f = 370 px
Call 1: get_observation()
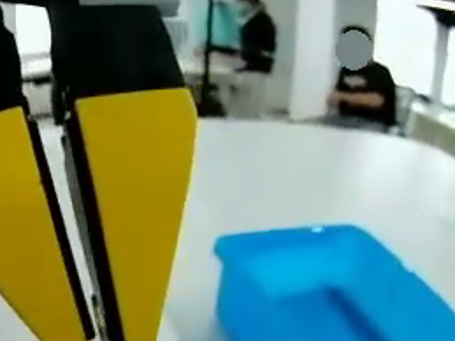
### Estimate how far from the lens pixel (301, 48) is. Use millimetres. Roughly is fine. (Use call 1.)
4027

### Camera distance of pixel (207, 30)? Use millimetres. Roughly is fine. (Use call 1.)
1809

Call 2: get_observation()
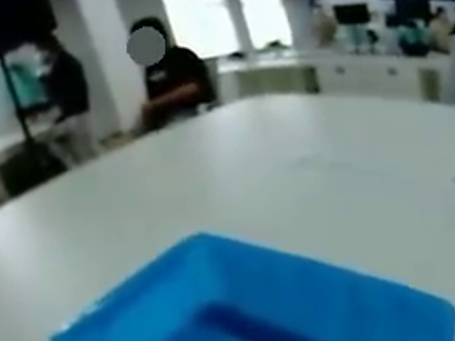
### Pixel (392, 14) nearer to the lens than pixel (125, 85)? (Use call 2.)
No.

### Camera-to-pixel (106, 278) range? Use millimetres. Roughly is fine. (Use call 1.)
54

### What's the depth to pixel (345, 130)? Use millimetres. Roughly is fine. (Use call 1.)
936

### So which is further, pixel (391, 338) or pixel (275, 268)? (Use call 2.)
pixel (275, 268)

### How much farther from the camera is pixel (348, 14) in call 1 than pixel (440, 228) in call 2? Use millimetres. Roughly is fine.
3218

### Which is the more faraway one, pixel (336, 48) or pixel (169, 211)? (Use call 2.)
pixel (336, 48)

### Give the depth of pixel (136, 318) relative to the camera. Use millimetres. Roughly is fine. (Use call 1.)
54

